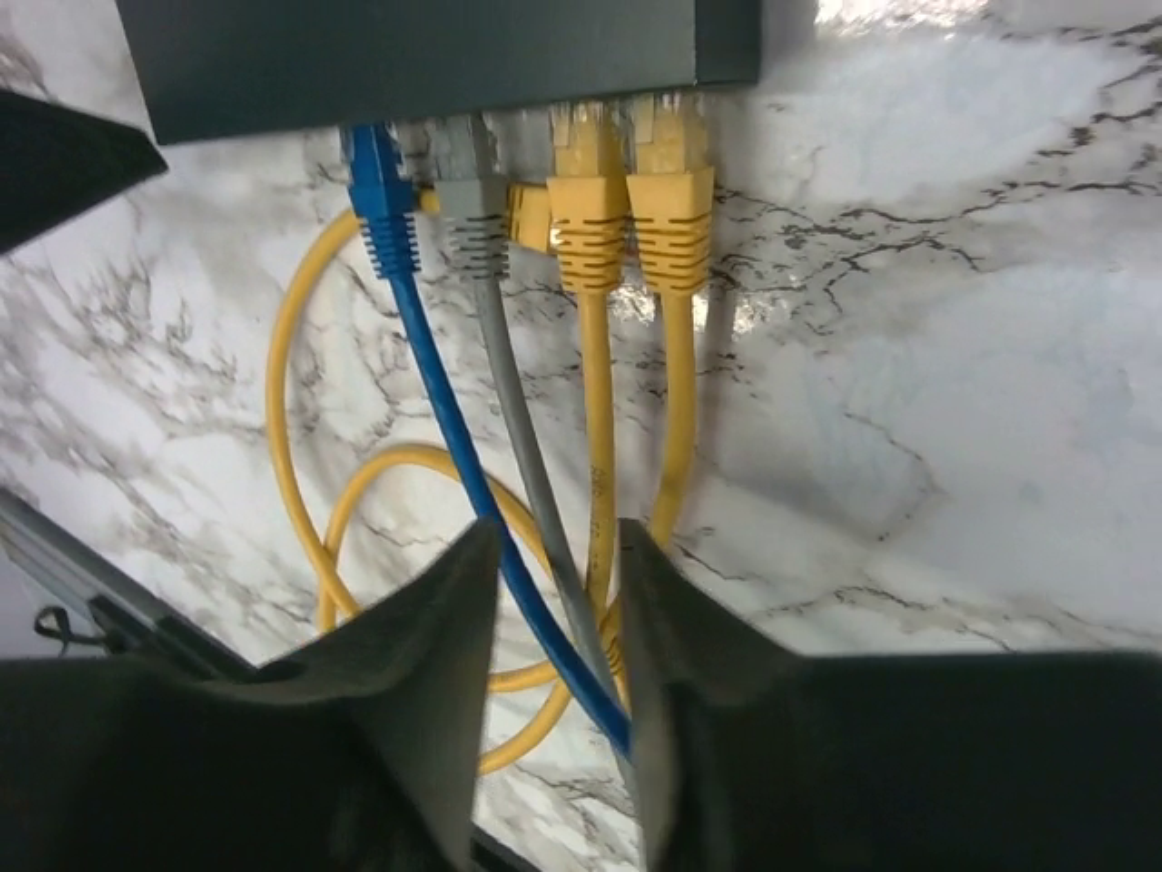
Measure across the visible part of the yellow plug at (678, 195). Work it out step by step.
Physical size ≈ 1.5 cm
Edges: (629, 195), (712, 195)
Size in the image = 712 − 629 = 83 px
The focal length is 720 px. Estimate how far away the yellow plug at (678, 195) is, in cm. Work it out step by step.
Distance from the camera = focal length × physical size ÷ size in the image = 720 × 1.5 ÷ 83 = 13.0 cm
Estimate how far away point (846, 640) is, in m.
0.16
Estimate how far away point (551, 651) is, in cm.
15.9
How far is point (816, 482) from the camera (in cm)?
14.9
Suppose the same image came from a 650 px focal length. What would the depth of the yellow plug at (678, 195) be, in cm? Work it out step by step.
Distance from the camera = focal length × physical size ÷ size in the image = 650 × 1.5 ÷ 83 = 11.7 cm
